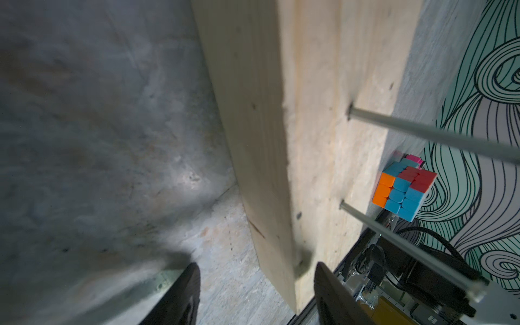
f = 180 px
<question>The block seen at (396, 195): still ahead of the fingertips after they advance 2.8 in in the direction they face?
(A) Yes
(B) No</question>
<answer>A</answer>
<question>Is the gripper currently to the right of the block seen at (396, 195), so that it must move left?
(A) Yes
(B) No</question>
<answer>B</answer>
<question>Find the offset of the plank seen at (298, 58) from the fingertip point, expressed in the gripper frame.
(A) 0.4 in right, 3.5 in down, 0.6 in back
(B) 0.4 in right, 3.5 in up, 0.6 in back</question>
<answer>B</answer>
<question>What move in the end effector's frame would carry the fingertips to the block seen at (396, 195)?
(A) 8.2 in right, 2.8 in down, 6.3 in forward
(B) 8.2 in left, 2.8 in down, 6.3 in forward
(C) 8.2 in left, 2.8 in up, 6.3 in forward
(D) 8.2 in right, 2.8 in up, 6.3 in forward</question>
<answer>A</answer>
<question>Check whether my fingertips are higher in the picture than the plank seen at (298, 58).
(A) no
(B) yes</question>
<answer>A</answer>
